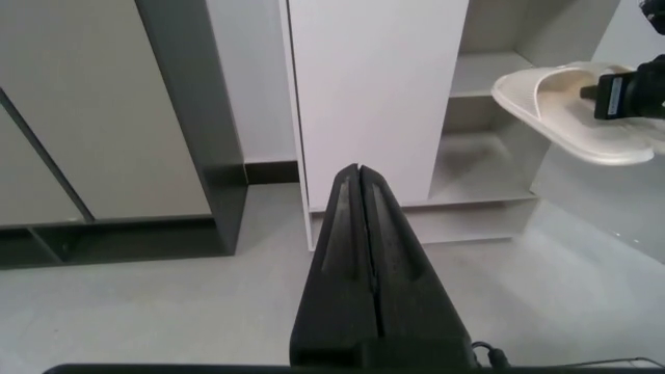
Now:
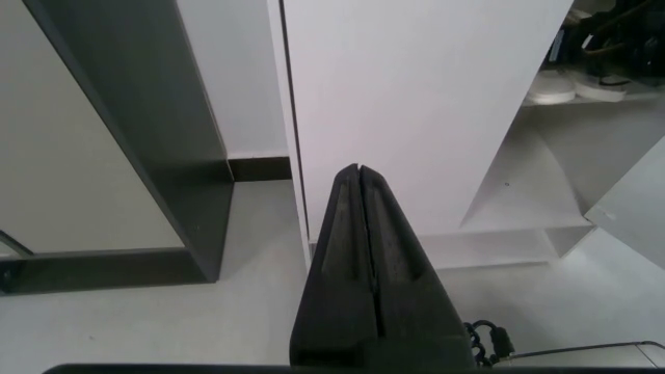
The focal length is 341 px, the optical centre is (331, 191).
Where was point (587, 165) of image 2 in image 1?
[528, 150]
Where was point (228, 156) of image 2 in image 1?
[244, 160]
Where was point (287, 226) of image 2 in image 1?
[292, 216]
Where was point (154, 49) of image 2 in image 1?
[200, 64]
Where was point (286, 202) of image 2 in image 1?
[291, 198]
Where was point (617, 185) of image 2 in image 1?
[546, 158]
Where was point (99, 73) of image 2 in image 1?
[171, 67]
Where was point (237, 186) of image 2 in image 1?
[250, 188]
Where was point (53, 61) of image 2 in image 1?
[148, 56]
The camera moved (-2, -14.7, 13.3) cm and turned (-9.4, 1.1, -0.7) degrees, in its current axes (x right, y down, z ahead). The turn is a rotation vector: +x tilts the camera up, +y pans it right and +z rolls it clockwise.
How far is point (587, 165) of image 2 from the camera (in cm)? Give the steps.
In image 1: (528, 150)
Lens distortion: small
With the camera's turn undone = (528, 150) rotated by (9.4, -1.1, 0.7) degrees = (527, 95)
Disparity in y = 95 - 165 = -70 px
Pixels from centre = 95 - 191 = -96 px
Depth = (focal length * move down - pixels from centre * move ahead) / disparity = (341 * (-14.7) - (-96) * 13.3) / (-70) = (-5012.7 - (-1276.8)) / (-70) = -3735.9 / (-70) = 53.4 cm
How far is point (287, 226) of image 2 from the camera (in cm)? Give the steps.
In image 1: (292, 216)
Lens distortion: small
With the camera's turn undone = (292, 216) rotated by (9.4, -1.1, 0.7) degrees = (285, 159)
Disparity in y = 159 - 226 = -67 px
Pixels from centre = 159 - 191 = -32 px
Depth = (focal length * move down - pixels from centre * move ahead) / disparity = (341 * (-14.7) - (-32) * 13.3) / (-67) = (-5012.7 - (-425.6)) / (-67) = -4587.1 / (-67) = 68.5 cm
